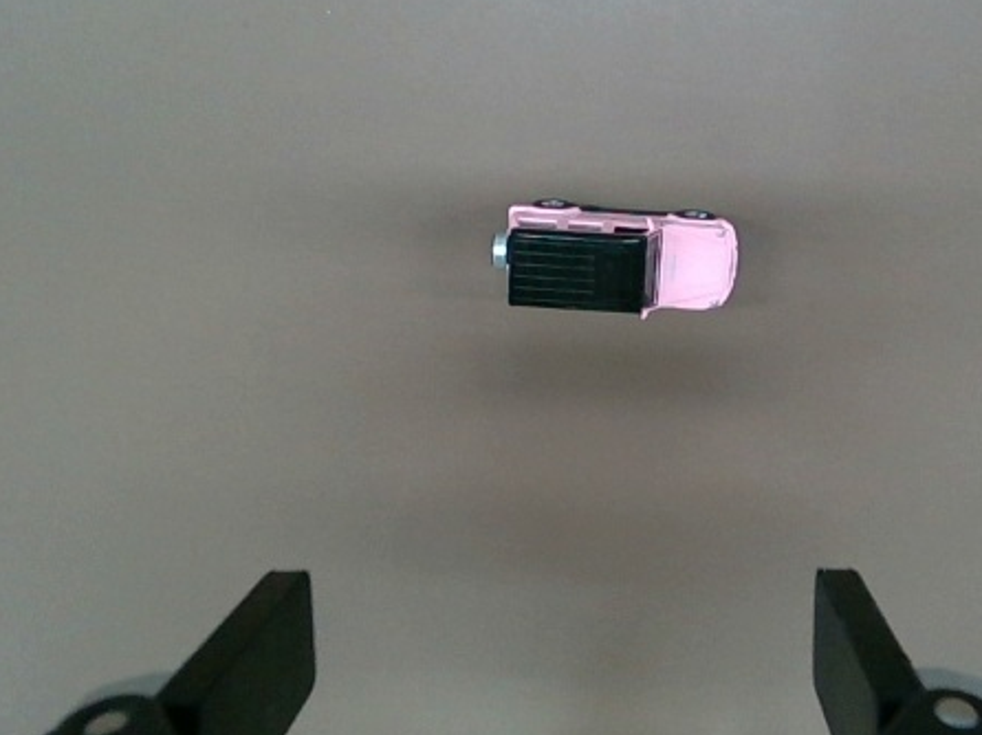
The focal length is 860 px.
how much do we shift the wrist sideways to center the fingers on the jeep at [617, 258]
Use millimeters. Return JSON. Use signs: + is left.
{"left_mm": -9}
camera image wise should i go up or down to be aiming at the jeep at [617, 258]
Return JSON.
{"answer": "up"}
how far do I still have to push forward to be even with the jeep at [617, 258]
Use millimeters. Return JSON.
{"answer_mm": 252}
